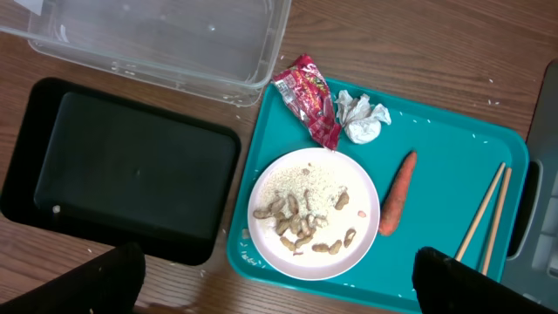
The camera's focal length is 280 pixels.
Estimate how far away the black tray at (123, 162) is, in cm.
38.8
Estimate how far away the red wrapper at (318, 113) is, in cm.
37.8
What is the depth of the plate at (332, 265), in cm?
39.2
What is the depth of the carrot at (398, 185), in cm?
40.5
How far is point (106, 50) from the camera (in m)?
0.39
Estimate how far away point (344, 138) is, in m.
0.41
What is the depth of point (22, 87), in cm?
38.7
